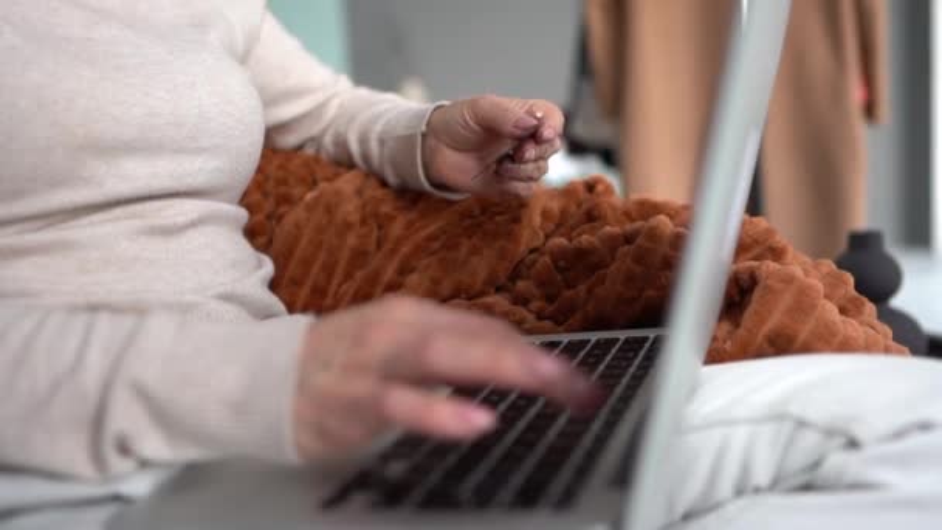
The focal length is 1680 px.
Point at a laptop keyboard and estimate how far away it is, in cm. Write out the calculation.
Location: (515, 445)
Edge pixels: (326, 507), (654, 358)
Apparent size = √((654 - 326)² + (507 - 358)²) = 360 px
Physical size ≈ 21.0 cm
Distance = focal length × physical size / apparent size = 1680 × 21.0 / 360 = 98.0 cm
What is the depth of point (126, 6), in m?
1.340
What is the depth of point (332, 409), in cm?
93.0
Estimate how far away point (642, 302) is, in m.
1.367
